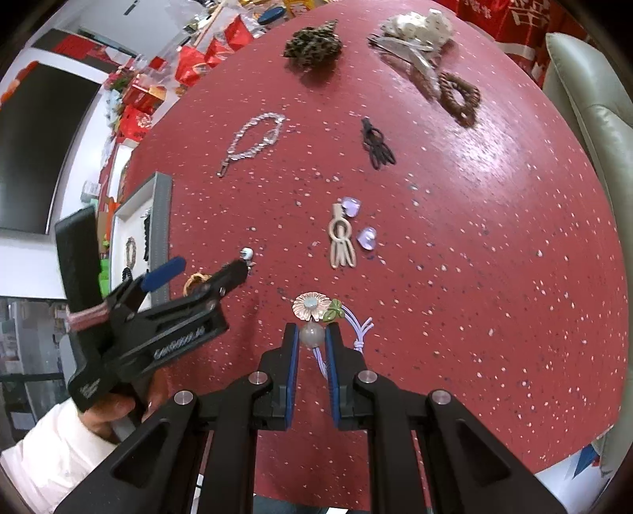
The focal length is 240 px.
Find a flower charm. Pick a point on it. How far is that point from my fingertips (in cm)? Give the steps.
Where the fingertips would meet: pixel (312, 336), depth ≈ 12.9 cm
Flower charm: pixel (308, 306), depth ≈ 12.8 cm
Ahead = object depth - fingertip depth = 12.8 - 12.9 = -0.1 cm
Right of the fingertips ≈ -0.2 cm
Down from the fingertips ≈ -1.7 cm
Total distance = sqrt(ahead^2 + right^2 + down^2) = sqrt((-0.1)^2 + (-0.2)^2 + (-1.7)^2) = 1.7 cm
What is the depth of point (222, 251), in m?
0.27
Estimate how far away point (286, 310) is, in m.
0.23
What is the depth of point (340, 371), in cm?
7.9
